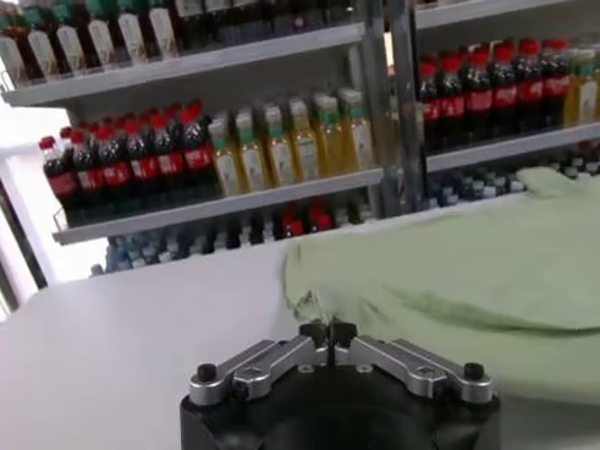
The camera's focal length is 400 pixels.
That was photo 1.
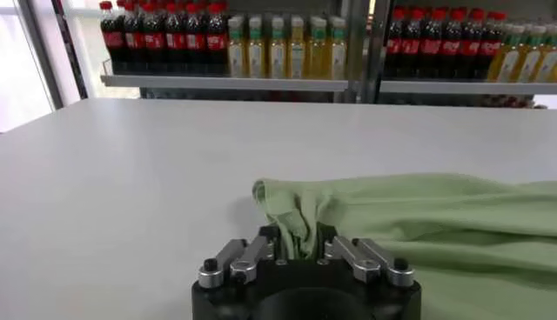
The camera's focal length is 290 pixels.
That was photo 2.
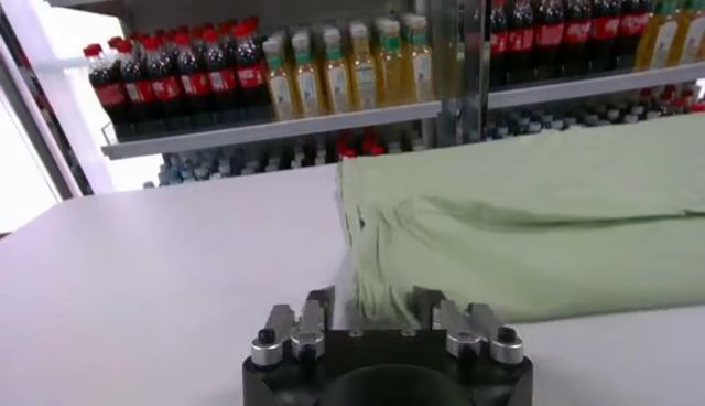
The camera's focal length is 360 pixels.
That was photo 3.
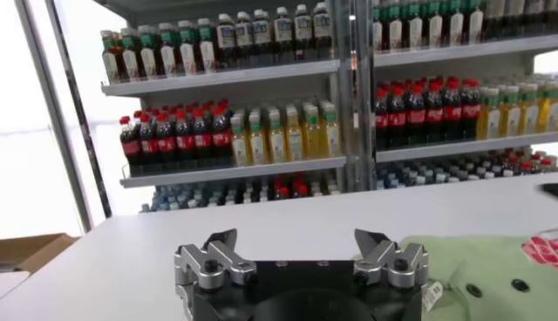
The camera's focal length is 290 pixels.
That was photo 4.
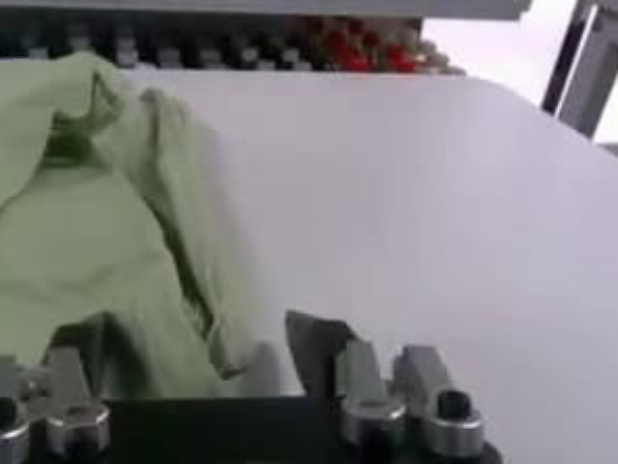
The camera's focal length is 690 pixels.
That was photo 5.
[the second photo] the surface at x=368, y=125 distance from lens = 45.6 cm.
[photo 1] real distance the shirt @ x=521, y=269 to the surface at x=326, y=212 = 90.5 cm.
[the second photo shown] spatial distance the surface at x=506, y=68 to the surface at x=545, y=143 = 82.2 cm.
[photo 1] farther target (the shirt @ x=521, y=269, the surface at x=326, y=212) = The surface at x=326, y=212.
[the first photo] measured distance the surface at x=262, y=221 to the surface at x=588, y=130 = 95.0 cm.
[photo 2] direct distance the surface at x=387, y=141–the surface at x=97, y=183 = 36.4 cm.
